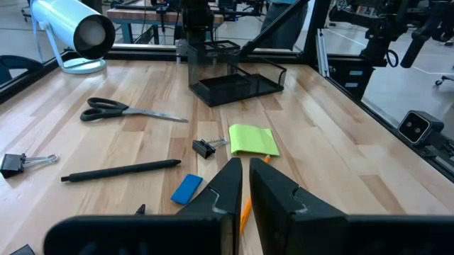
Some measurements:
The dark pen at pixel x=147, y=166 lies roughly 23.1 cm from the fingertips.
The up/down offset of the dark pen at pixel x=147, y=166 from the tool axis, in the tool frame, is 9.6 cm down.
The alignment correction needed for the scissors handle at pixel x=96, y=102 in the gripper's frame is 26.1 cm left and 4.4 cm down.
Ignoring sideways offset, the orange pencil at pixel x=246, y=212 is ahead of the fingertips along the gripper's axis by 11.8 cm.
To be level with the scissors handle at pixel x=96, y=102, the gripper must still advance 32.7 cm.
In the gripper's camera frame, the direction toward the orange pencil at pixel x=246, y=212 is down.
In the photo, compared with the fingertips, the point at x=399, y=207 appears lower.
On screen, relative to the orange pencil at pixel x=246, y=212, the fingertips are higher.
